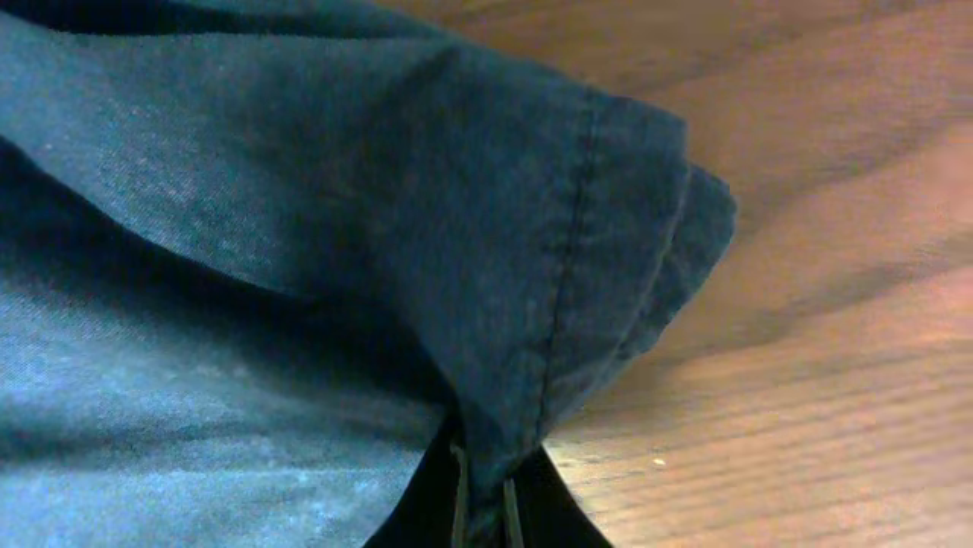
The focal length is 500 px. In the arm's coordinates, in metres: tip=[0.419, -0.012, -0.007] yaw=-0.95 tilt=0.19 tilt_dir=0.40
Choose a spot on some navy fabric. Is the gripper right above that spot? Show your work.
Navy fabric: pixel (298, 174)
Going straight down, the gripper lands at: (480, 444)
Gap right in the picture ≈ -0.030 m
Gap up in the picture ≈ 0.052 m
Picture right, in the arm's axes = (cos(yaw), sin(yaw)) = (cos(-0.95), sin(-0.95)) = (0.582, -0.813)
Picture up, in the arm's axes = (-sin(yaw), cos(yaw)) = (0.813, 0.582)
Move = gap right × picture right + gap up × picture up = -0.030 × (0.582, -0.813) + 0.052 × (0.813, 0.582) = (0.025, 0.055) m
New position = tip + move = (0.419, -0.012) + (0.025, 0.055) = (0.444, 0.043) m
Distance to move = √(0.025² + 0.055²) = 0.060 m
Lined up (within 0.02 m)? 0.060 ≥ 0.02, so no
